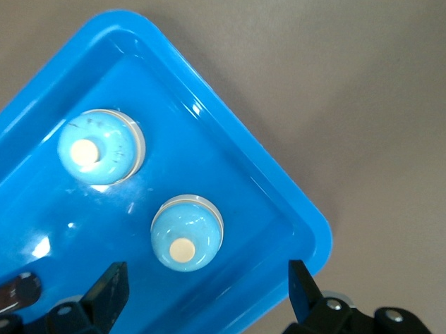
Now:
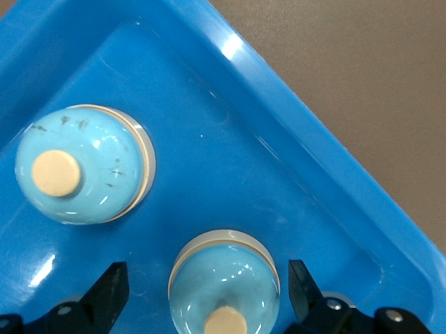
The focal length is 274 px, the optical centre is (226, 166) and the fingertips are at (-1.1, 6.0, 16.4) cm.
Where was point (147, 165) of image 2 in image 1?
[139, 149]
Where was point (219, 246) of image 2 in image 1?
[187, 204]
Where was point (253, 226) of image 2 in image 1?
[211, 194]
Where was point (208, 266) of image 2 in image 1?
[176, 215]
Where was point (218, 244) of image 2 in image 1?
[186, 203]
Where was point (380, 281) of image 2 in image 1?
[292, 232]
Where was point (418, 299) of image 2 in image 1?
[308, 243]
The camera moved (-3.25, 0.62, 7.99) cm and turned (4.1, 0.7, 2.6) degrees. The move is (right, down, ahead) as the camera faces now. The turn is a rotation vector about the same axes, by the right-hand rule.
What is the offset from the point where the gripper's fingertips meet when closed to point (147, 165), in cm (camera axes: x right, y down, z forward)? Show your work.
Match in image 1: (139, 149)
Lens distortion: small
Corrected for the turn = (139, 149) rotated by (-4.1, -0.7, -2.6) degrees = (135, 173)
Disparity in x = 135 − 147 = -12 px
Pixels from centre = 135 − 226 = -91 px
Depth = (focal length × move right − pixels from centre × move ahead) ÷ disparity = (274 × (-3.25) − (-91) × 7.99) ÷ (-12) = (-890.5 − (-727.09)) ÷ (-12) = -163.41 ÷ (-12) = 13.6 cm
Right of the camera = (x − centre x) × depth ÷ focal length = (147 − 226) × 13.6 ÷ 274 = -3.9 cm
Down from the camera = (y − centre y) × depth ÷ focal length = (165 − 166) × 13.6 ÷ 274 = 0.0 cm
From the fingertips = (right, down, depth) − fingertips = (-3.9, 0.0, 13.6) − (-1.1, 6.0, 16.4) = (-2.8, -6.0, -2.8) cm
Between the fingers? no
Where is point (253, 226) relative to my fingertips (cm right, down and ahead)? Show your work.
Match in image 1: (211, 194)
Lens distortion: small
Corrected for the turn = (211, 194) rotated by (-4.1, -0.7, -2.6) degrees = (209, 215)
Disparity in x = 209 − 253 = -44 px
Pixels from centre = 209 − 226 = -17 px
Depth = (focal length × move right − pixels from centre × move ahead) ÷ disparity = (274 × (-3.25) − (-17) × 7.99) ÷ (-44) = (-890.5 − (-135.83)) ÷ (-44) = -754.67 ÷ (-44) = 17.2 cm
Right of the camera = (x − centre x) × depth ÷ focal length = (253 − 226) × 17.2 ÷ 274 = 1.7 cm
Down from the camera = (y − centre y) × depth ÷ focal length = (226 − 166) × 17.2 ÷ 274 = 3.8 cm
From the fingertips = (right, down, depth) − fingertips = (1.7, 3.8, 17.2) − (-1.1, 6.0, 16.4) = (2.8, -2.2, 0.8) cm
Between the fingers? no
